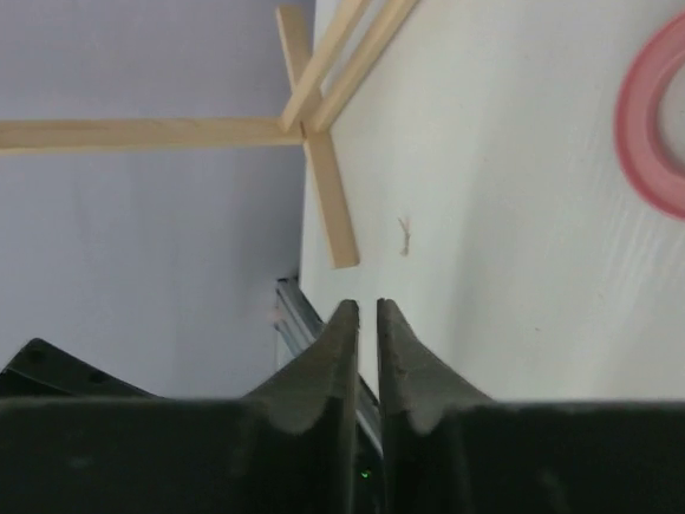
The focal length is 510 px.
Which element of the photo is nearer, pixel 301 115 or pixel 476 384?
pixel 476 384

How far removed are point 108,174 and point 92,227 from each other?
6.5 centimetres

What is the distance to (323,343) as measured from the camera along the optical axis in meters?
0.11

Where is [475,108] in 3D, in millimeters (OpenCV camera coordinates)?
(77, -86, 290)

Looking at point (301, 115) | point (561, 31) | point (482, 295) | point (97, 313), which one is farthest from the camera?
point (97, 313)

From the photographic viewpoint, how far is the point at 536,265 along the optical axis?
10.28 inches

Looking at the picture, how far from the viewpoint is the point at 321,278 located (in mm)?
550

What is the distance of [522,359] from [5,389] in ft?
0.88

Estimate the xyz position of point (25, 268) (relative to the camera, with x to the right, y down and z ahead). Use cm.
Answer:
(-34.2, 1.3, 57.0)

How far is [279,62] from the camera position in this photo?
0.57 meters

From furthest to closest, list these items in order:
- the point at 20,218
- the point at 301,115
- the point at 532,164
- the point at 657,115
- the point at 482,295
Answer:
the point at 20,218, the point at 301,115, the point at 482,295, the point at 532,164, the point at 657,115

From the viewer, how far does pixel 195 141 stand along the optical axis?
17.24 inches

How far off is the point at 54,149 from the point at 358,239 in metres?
0.25

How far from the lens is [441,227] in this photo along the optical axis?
336 millimetres

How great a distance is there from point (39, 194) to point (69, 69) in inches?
5.21

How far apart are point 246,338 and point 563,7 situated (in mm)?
608

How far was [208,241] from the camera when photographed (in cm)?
64.1

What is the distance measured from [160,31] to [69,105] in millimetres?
115

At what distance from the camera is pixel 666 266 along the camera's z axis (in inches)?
7.71

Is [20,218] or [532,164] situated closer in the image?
[532,164]

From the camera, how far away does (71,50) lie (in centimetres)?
49.1

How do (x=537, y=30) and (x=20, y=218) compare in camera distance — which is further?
(x=20, y=218)

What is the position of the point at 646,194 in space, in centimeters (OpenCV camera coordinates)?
(12.3, -2.5, 19.8)
